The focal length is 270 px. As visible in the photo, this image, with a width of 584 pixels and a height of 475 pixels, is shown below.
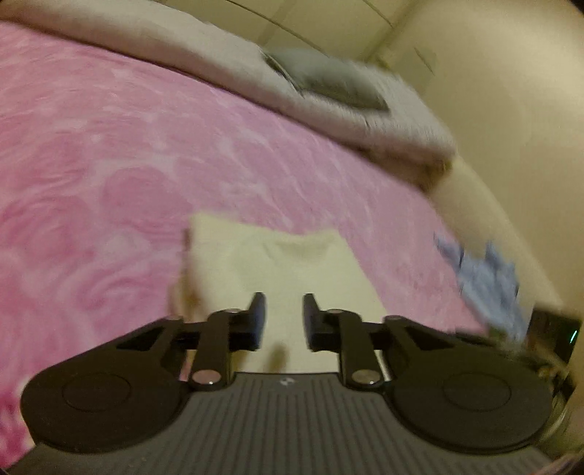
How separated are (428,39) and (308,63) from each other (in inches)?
60.93

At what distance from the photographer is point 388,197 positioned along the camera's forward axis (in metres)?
0.832

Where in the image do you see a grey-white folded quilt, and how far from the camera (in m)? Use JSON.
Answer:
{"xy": [226, 62], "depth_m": 0.621}

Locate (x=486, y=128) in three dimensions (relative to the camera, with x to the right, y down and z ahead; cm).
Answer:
(113.7, -61.7, 115.2)

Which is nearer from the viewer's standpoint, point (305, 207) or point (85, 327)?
point (85, 327)

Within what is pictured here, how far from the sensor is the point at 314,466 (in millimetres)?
36

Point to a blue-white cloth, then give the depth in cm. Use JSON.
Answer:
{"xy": [485, 278], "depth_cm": 77.7}

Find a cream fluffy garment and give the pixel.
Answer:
(288, 270)

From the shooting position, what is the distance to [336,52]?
76.02 inches

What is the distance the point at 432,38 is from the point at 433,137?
132.4cm

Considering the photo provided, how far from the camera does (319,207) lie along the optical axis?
0.525 meters

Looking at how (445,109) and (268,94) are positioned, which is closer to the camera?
(268,94)

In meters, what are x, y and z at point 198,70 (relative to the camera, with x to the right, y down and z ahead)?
(-0.235, -0.442, 0.604)

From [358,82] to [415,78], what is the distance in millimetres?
1177

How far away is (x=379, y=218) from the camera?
670 mm

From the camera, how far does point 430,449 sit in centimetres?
3.5

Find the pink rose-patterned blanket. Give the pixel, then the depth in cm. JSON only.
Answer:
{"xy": [110, 164], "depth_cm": 28.6}

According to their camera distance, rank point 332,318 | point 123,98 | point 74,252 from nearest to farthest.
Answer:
1. point 332,318
2. point 74,252
3. point 123,98

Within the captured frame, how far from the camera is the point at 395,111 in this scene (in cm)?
93.6

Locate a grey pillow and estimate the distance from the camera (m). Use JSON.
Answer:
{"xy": [329, 82], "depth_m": 0.799}

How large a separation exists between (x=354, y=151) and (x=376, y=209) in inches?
14.24

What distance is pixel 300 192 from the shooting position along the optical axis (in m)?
0.524
